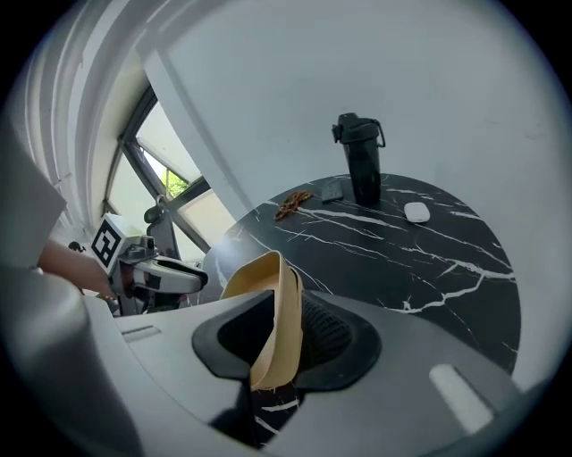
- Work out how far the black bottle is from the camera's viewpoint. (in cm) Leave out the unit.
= 27.3
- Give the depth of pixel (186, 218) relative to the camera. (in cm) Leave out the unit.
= 122.6
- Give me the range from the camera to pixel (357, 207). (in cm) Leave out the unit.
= 32.9
